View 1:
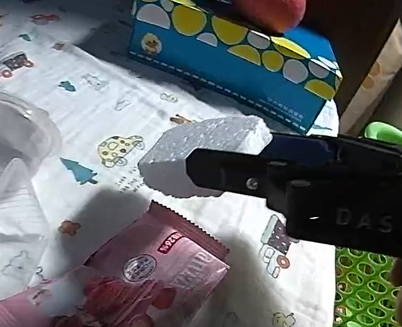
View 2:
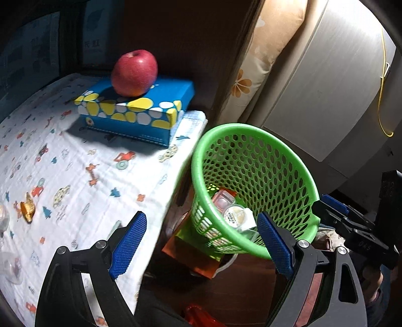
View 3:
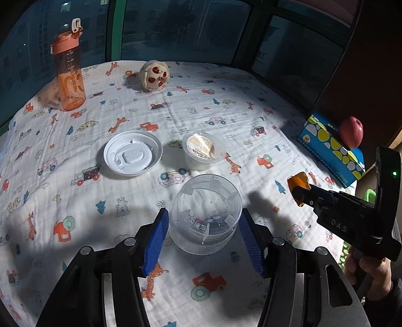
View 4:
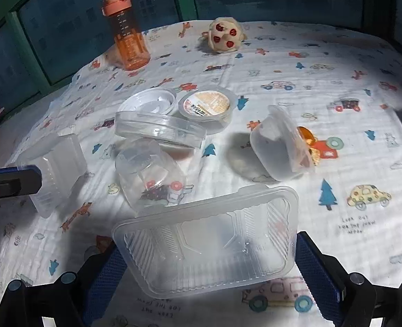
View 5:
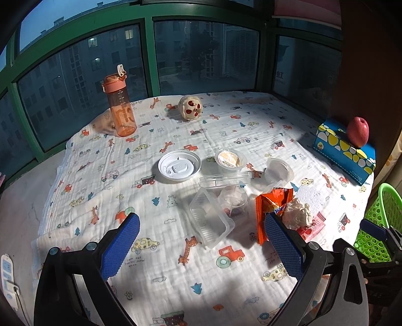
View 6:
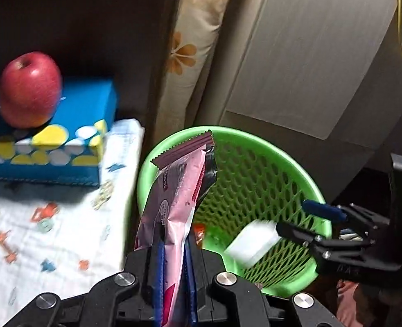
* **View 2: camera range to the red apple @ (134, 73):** 0.190 m
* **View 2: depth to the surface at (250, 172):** 0.400 m
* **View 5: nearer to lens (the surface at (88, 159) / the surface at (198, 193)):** the surface at (198, 193)
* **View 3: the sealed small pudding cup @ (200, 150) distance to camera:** 0.250 m
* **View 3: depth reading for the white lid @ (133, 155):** 0.237 m
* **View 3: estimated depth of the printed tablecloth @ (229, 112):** 0.395 m
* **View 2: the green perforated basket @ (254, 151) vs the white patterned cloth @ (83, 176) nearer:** the white patterned cloth
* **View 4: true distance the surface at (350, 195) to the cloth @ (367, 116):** 0.141 m
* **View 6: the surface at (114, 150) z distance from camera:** 0.371 m
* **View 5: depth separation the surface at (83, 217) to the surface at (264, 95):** 0.444 m
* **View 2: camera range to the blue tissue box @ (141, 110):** 0.220 m
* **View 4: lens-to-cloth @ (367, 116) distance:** 0.217 m
